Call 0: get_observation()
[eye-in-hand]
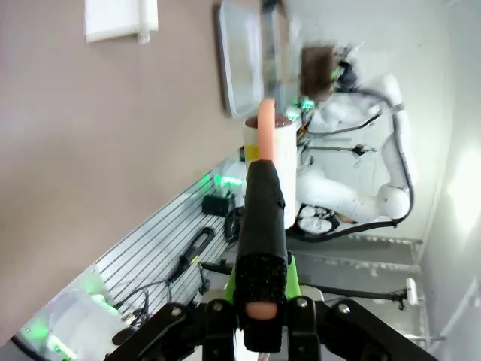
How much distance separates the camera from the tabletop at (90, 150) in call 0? 36.1 centimetres
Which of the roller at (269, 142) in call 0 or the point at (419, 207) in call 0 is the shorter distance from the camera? The roller at (269, 142) in call 0
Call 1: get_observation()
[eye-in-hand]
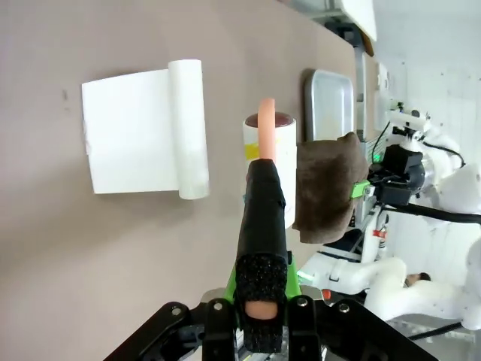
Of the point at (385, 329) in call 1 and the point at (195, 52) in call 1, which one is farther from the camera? The point at (195, 52) in call 1
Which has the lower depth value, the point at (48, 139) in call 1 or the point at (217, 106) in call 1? The point at (48, 139) in call 1
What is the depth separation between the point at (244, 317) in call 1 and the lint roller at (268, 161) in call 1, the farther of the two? 7.1 centimetres
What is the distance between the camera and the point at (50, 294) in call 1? 19.9 centimetres
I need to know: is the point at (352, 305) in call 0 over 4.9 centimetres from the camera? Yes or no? Yes
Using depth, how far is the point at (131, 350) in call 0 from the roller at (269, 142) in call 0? 15.4 centimetres
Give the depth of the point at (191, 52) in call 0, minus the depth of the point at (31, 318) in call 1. 39.3 centimetres
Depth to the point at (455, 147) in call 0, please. 265.5 centimetres
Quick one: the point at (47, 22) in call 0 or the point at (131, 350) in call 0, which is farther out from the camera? The point at (47, 22) in call 0
